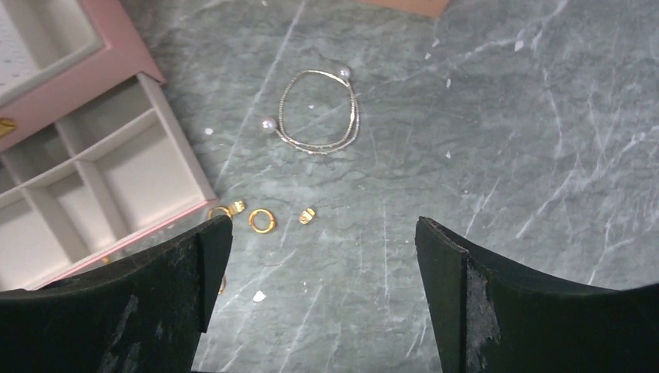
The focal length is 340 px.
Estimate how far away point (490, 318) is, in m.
0.075
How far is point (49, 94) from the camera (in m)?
0.247
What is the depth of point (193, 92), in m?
0.313
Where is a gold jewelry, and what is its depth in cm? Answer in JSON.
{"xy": [259, 210], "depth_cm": 30.9}
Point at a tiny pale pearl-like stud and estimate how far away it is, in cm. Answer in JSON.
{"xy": [268, 123], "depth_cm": 30.7}
